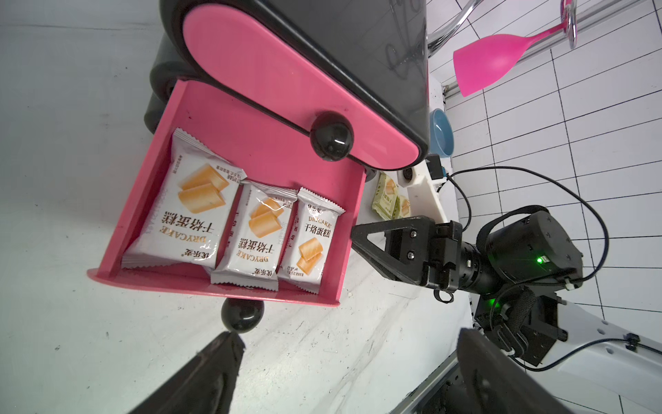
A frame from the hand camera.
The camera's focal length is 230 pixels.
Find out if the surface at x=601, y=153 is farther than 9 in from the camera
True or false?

true

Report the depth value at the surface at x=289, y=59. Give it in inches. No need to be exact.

5 in

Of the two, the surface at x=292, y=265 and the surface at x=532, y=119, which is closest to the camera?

the surface at x=292, y=265

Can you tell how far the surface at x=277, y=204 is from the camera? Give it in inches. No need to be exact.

8 in

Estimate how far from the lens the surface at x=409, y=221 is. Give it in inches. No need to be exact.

9 in

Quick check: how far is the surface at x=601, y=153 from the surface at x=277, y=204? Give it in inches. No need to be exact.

30 in

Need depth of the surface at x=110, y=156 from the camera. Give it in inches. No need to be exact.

8 in

